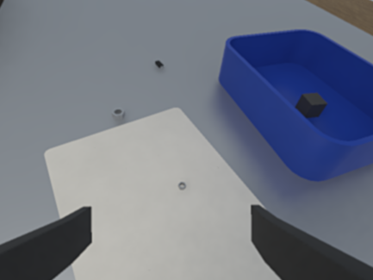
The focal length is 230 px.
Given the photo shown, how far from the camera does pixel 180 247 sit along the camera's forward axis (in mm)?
260

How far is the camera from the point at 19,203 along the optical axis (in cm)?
28.1

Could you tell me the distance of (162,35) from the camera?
2.029ft

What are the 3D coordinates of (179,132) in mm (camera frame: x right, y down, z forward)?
(-12, -11, 380)

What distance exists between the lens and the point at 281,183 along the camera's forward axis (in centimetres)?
32.9

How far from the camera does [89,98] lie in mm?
422

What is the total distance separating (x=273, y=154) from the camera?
36.4 centimetres

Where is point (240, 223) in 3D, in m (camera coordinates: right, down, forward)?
(0.066, 0.103, 0.285)

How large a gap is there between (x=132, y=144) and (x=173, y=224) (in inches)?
5.57

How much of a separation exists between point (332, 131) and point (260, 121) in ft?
0.444

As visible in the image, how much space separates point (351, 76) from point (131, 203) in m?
0.476

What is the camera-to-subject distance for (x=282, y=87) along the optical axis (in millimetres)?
488

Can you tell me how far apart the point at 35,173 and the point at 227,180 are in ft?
0.866

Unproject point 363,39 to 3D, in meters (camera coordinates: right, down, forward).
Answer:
(0.533, -0.302, 0.697)

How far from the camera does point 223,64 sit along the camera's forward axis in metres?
0.456

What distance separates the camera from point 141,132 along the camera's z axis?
373 millimetres
